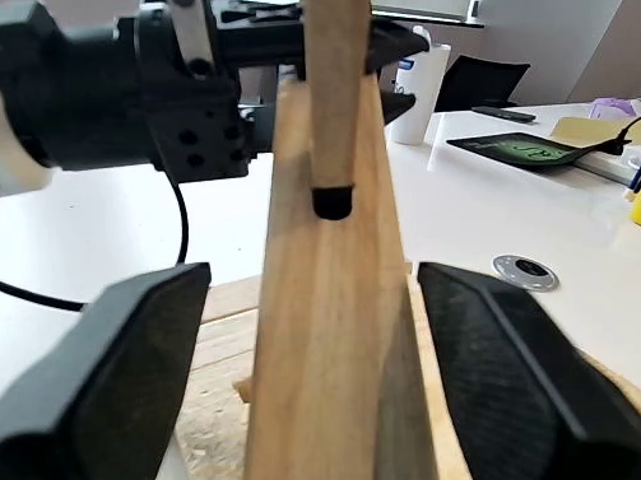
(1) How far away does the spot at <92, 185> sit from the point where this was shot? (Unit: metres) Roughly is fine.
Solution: 0.45 m
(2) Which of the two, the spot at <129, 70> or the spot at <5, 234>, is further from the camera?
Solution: The spot at <5, 234>
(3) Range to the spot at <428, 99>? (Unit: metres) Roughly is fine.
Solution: 0.72 m
